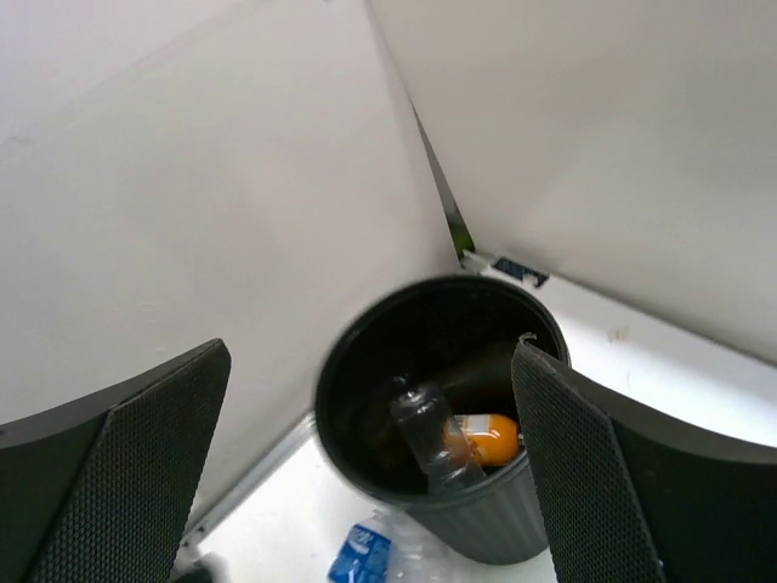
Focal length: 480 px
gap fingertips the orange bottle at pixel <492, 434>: 43 centimetres.
